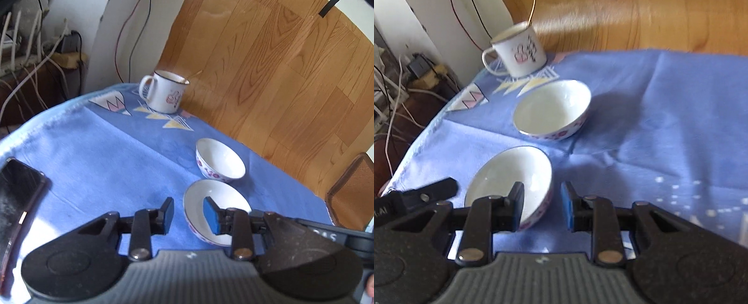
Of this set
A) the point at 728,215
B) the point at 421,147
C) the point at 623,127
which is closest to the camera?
the point at 728,215

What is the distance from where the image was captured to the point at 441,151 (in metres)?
0.347

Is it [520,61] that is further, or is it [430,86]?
[430,86]

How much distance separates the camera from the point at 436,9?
0.467 meters

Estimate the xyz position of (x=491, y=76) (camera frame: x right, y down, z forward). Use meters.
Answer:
(-0.142, -0.154, 0.449)

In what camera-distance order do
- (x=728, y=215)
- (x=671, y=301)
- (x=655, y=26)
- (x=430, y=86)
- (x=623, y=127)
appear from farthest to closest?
(x=430, y=86)
(x=655, y=26)
(x=623, y=127)
(x=728, y=215)
(x=671, y=301)

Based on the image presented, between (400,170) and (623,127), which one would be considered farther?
(400,170)

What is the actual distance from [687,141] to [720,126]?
0.135ft

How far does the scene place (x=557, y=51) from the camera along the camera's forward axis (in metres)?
0.444

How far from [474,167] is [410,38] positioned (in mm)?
547

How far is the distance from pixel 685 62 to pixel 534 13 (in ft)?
1.152

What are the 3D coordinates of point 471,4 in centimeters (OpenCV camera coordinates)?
(-23.8, -39.6, 50.9)

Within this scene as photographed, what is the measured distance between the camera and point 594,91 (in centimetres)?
30.3

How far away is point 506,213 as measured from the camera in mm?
92

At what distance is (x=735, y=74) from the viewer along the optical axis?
22.6 cm

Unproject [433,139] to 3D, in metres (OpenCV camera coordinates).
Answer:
(-0.231, -0.020, 0.381)

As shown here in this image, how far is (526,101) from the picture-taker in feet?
0.916

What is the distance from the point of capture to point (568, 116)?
0.277 metres

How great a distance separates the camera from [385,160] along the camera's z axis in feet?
1.502

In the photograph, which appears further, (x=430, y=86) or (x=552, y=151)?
(x=430, y=86)

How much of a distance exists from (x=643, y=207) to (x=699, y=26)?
35.3 centimetres

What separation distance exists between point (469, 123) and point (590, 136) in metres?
0.218

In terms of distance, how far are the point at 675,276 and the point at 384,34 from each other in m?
0.992
